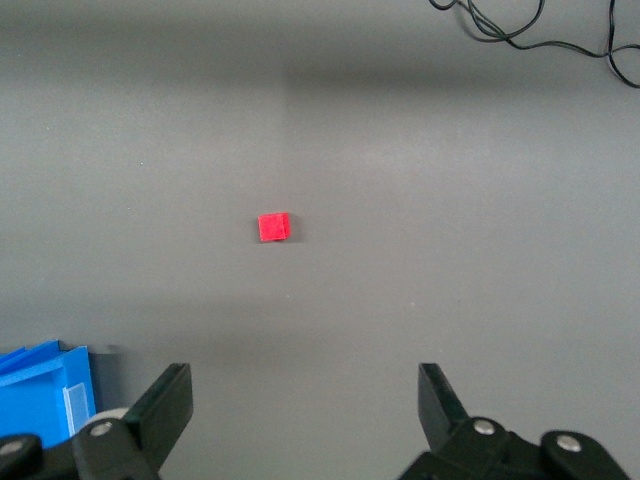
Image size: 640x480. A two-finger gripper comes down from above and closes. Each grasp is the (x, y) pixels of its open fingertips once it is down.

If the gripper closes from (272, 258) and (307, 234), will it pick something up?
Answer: No

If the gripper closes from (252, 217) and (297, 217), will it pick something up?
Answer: Yes

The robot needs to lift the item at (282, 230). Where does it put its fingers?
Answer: [[255, 226], [295, 224]]

